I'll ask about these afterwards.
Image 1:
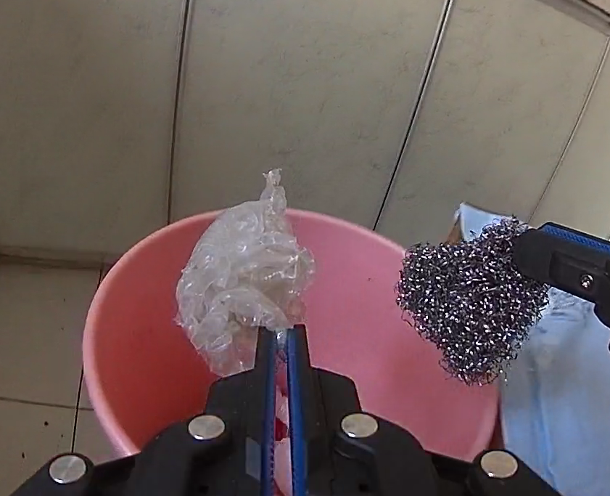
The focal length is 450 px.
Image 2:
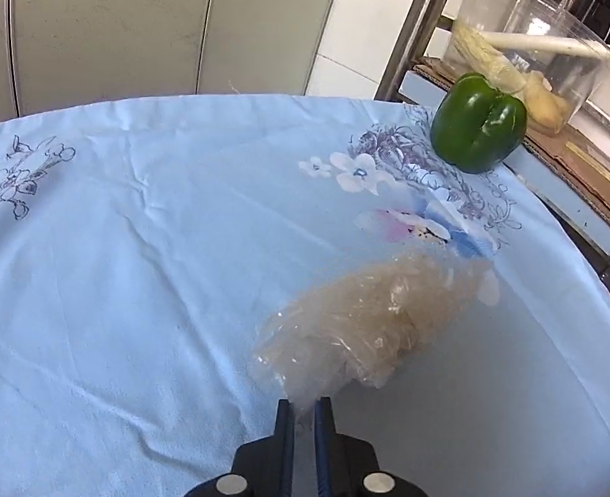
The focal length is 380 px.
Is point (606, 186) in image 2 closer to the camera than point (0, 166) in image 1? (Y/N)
Y.
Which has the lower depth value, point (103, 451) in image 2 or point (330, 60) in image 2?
point (103, 451) in image 2
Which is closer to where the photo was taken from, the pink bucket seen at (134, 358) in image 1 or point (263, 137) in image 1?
pink bucket seen at (134, 358) in image 1
